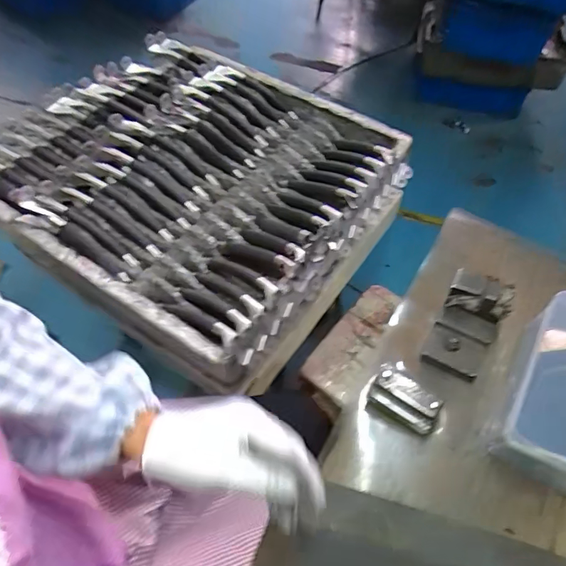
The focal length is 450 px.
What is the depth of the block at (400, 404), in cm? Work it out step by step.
Edge pixels: (372, 379), (438, 421)
Actual span: about 8.0 cm
Span in pixels = sqrt((438 - 372)^2 + (421 - 379)^2) = 78 px
Depth = focal length * actual span / span in pixels = 450 * 8.0 / 78 = 46.2 cm
